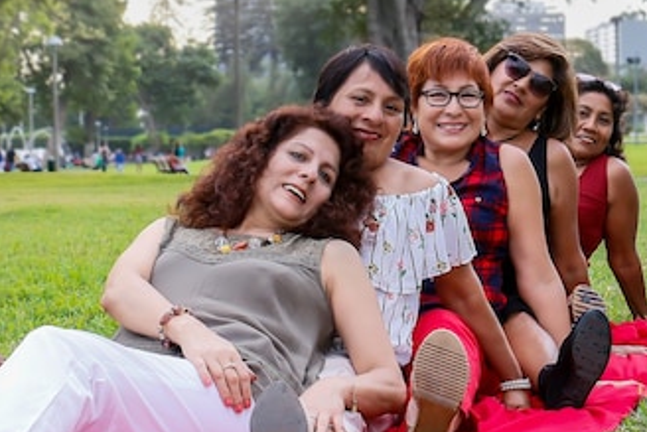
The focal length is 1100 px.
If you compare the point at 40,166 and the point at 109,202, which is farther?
the point at 40,166

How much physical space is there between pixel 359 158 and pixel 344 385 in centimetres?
78

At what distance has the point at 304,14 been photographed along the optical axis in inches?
2674

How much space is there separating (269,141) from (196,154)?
7563 cm

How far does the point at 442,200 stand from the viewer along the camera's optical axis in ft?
12.6

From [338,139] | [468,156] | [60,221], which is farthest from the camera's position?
[60,221]

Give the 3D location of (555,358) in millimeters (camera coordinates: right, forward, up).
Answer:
(918, 4386, -565)

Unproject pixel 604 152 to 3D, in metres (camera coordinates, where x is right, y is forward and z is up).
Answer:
(1.44, 5.75, 0.32)

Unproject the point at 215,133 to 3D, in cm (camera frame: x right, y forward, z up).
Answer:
(-756, 7707, 580)

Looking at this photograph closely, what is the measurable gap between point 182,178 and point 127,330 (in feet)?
90.2

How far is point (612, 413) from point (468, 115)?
121cm

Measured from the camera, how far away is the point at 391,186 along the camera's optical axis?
3.85 metres

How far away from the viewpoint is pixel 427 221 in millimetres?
3782

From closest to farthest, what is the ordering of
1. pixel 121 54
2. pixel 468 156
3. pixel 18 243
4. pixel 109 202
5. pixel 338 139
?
pixel 338 139 < pixel 468 156 < pixel 18 243 < pixel 109 202 < pixel 121 54

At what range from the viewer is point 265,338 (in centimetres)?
300

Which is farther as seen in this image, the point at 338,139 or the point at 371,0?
the point at 371,0

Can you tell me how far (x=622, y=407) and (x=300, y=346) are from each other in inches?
59.6

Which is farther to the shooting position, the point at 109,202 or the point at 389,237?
the point at 109,202

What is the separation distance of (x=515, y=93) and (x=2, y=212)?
11458 mm

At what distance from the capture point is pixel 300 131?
341cm

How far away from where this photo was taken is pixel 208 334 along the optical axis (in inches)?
113

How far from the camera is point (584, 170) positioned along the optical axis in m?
5.73

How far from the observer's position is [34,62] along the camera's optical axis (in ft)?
178
